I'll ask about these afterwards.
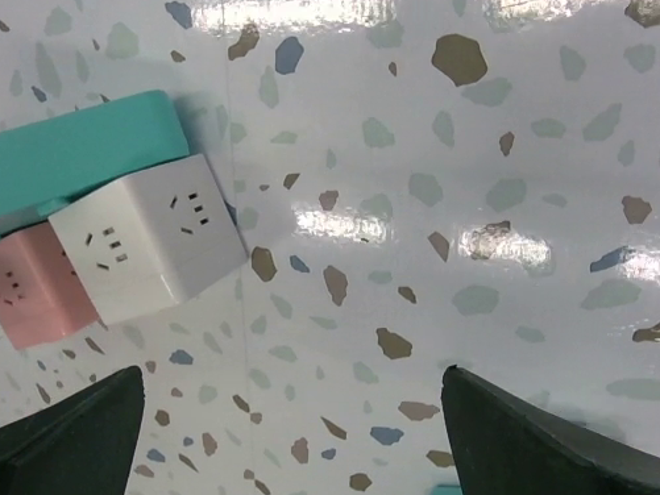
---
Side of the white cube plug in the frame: left.
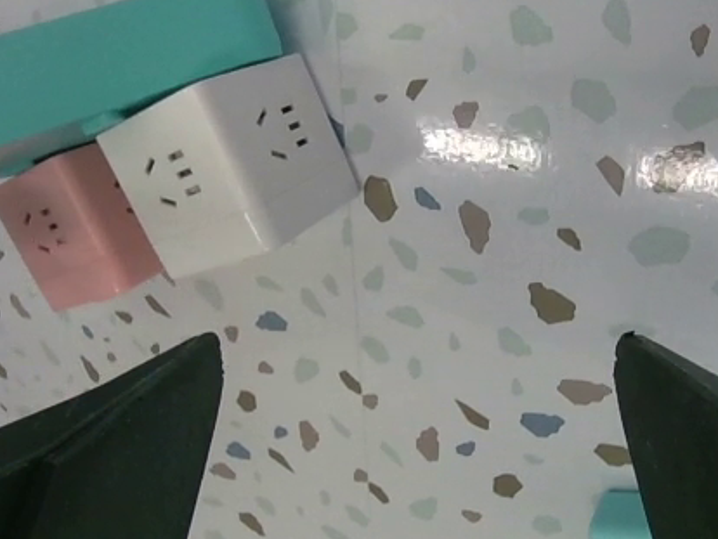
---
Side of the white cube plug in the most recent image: left.
